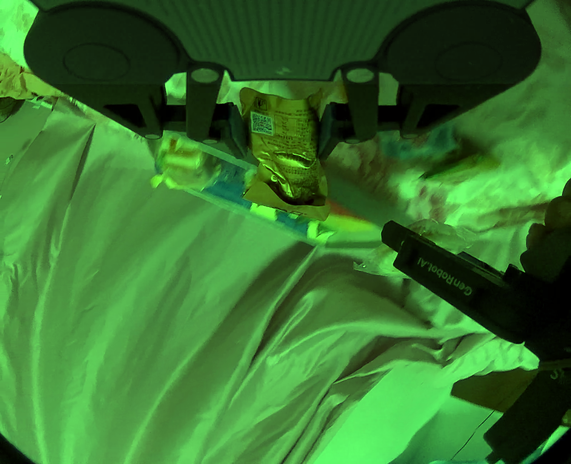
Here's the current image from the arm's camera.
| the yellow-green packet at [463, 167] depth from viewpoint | 23.9 centimeters |
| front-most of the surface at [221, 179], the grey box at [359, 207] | the grey box at [359, 207] |
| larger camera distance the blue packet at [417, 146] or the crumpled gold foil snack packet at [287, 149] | the blue packet |
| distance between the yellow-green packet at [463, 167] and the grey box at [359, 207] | 13.2 centimeters |
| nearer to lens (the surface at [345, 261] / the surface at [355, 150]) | the surface at [355, 150] |
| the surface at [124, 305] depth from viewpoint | 45.8 centimeters |
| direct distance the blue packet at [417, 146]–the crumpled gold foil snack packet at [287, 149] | 18.7 centimeters |
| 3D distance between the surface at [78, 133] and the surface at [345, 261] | 68.8 centimeters |
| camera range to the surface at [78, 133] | 46.7 centimeters |
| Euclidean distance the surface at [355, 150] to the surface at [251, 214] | 25.4 centimeters |
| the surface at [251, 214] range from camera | 50.0 centimeters |
